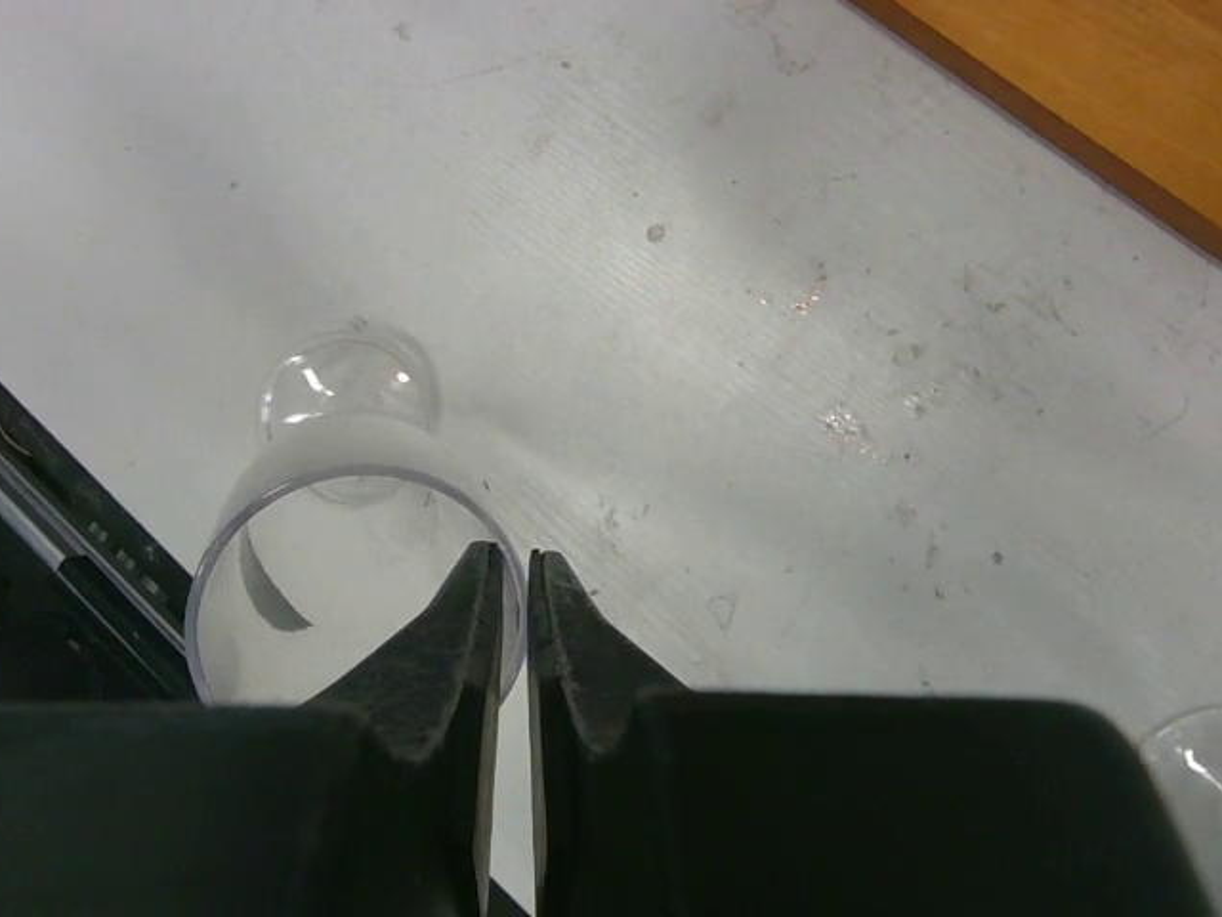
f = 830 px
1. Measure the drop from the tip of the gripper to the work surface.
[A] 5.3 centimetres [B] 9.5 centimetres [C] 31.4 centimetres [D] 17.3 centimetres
[D] 17.3 centimetres
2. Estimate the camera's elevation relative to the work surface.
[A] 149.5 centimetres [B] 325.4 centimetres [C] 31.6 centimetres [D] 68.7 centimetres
[C] 31.6 centimetres
